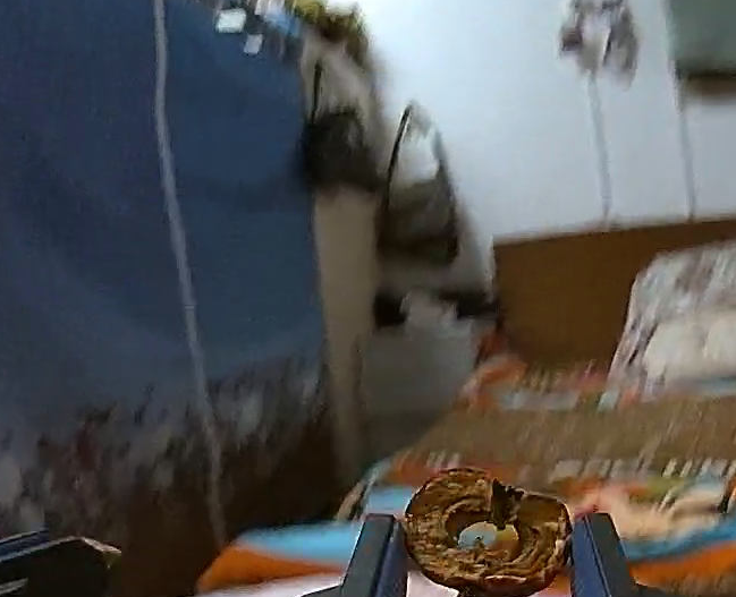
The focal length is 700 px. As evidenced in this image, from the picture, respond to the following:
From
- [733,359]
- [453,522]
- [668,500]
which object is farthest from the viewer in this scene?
[733,359]

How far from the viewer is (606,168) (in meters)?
2.540

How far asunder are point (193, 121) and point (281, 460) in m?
0.844

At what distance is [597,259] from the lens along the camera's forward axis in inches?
97.04

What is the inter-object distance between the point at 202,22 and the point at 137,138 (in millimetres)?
459

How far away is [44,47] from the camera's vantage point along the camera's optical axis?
3.600 feet

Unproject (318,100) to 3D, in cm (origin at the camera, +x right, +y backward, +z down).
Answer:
(-17.4, -221.5, -64.4)

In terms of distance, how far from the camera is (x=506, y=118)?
267.7cm

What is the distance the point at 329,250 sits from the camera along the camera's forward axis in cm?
229.5

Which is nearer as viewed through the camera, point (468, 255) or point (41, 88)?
point (41, 88)

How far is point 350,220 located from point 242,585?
1.886 meters

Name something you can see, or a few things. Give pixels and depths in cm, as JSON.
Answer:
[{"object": "dried brown fruit slice", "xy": [485, 531], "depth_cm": 11.6}, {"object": "blue wardrobe", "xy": [7, 276], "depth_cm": 99.0}]

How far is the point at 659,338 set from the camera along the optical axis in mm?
1948

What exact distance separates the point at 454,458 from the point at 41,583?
1.182 m

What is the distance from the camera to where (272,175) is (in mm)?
1880

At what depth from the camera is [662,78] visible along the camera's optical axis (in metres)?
2.451

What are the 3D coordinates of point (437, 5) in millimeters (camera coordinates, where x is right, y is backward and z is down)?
(258, -2776, -1249)

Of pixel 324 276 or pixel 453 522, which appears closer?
pixel 453 522
